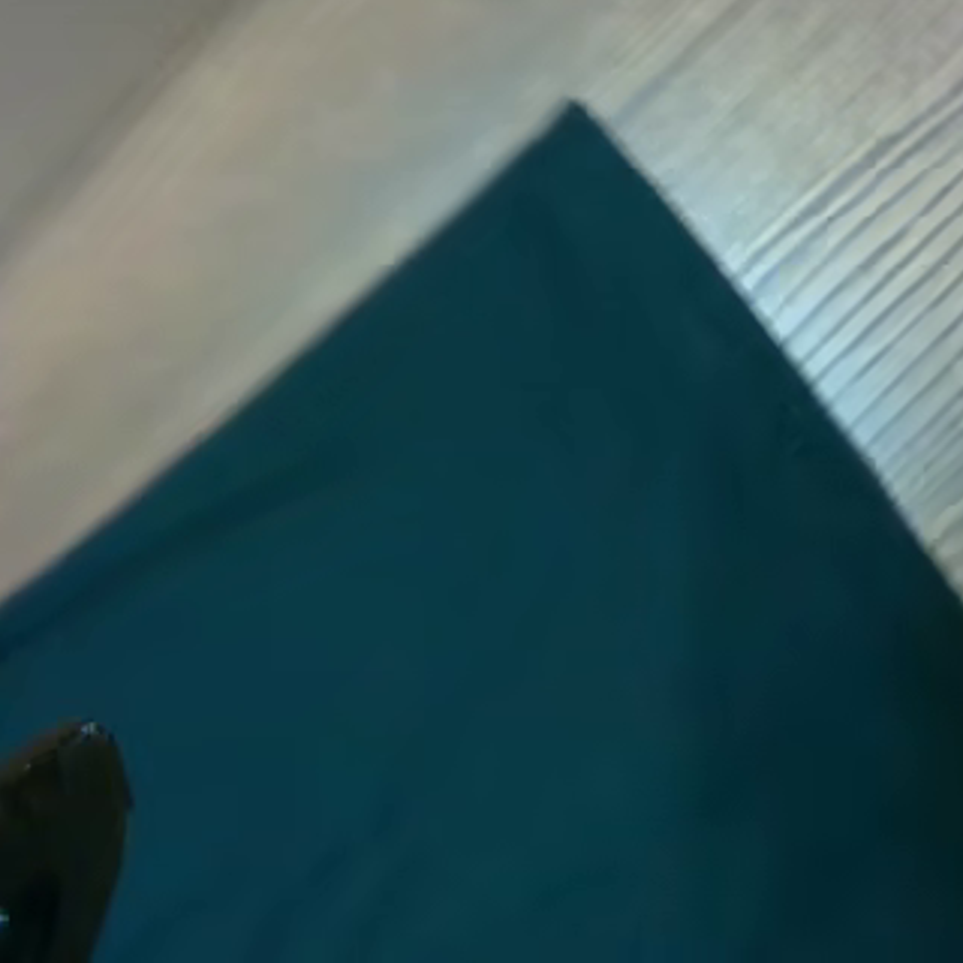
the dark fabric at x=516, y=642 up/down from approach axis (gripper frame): Down by 184 mm.
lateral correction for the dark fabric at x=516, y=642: Left.
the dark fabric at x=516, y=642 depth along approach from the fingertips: 261 mm.
